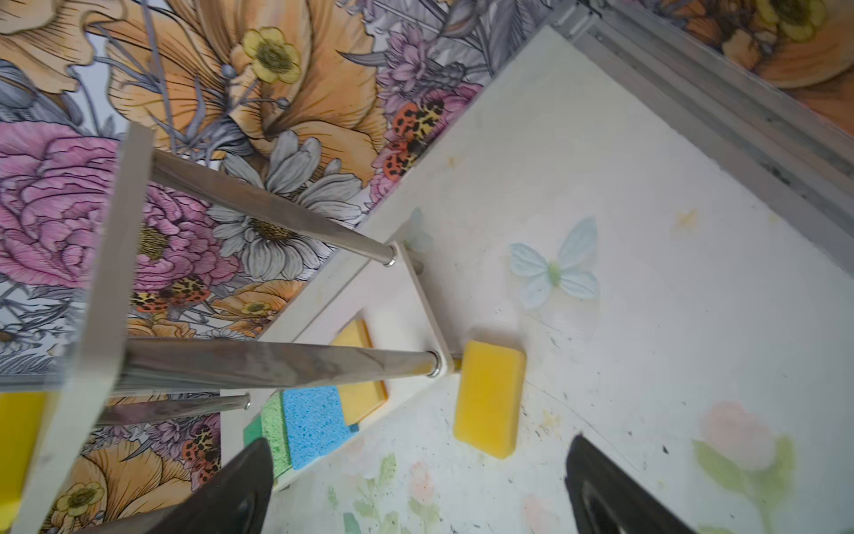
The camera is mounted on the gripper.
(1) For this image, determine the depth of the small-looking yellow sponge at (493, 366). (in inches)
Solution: 13.5 inches
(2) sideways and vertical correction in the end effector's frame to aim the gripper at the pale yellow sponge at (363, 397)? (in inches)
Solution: Left by 2.7 inches, down by 8.2 inches
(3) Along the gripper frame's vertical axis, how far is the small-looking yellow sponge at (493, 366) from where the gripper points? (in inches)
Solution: Down by 5.8 inches
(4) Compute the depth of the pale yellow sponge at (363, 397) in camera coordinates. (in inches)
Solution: 15.1 inches
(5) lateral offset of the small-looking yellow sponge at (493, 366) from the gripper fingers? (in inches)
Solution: Right by 3.5 inches
